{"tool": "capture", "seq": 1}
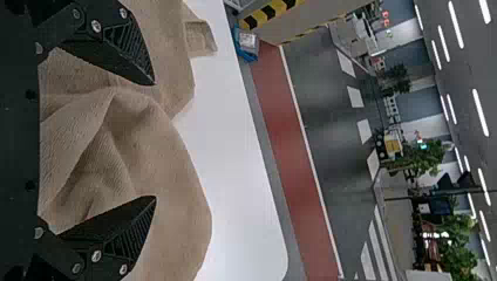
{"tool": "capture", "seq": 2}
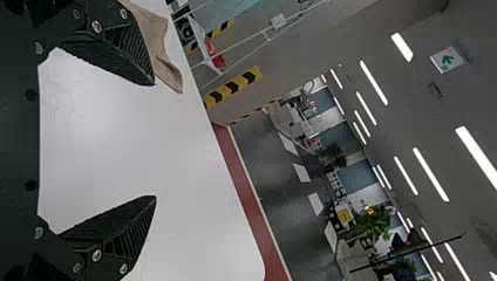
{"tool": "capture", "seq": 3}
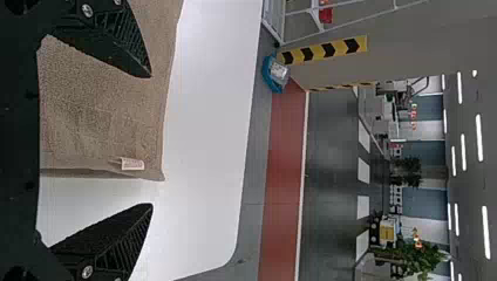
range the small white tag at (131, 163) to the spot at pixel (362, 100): 6.9 m
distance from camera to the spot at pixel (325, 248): 3.8 m
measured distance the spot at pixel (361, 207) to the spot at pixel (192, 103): 7.0 m
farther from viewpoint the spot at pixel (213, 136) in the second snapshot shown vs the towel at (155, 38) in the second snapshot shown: the spot at pixel (213, 136) in the second snapshot shown
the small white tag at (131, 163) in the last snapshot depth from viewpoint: 0.3 m
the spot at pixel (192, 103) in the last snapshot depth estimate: 0.4 m
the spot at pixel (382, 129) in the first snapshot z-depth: 10.4 m
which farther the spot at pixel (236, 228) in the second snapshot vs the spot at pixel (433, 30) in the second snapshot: the spot at pixel (433, 30) in the second snapshot
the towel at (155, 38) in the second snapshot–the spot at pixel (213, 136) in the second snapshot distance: 0.3 m
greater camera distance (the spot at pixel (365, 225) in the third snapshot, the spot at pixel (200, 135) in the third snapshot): the spot at pixel (365, 225) in the third snapshot
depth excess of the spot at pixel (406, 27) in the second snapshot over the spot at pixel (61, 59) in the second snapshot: 2.3 m
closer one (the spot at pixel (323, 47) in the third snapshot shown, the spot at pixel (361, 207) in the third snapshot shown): the spot at pixel (323, 47) in the third snapshot shown
